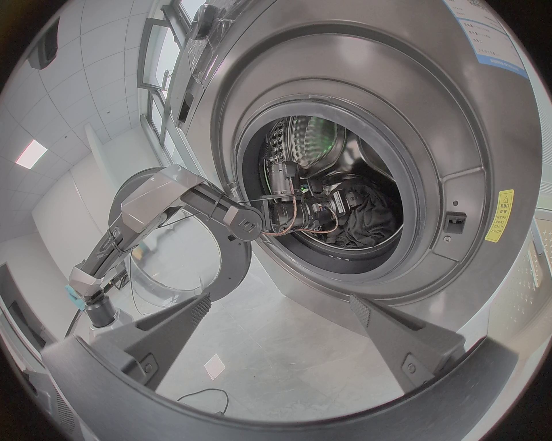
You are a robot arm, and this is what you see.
front-most of the point at (192, 101), the point at (207, 144)	The point at (192, 101)
the point at (396, 123) or the point at (303, 290) farther away	The point at (303, 290)
Distance (the point at (207, 144), the point at (180, 118))	11.7cm
the point at (180, 118) observed depth	28.3cm
more remote of the point at (390, 246) and the point at (301, 270)	The point at (301, 270)
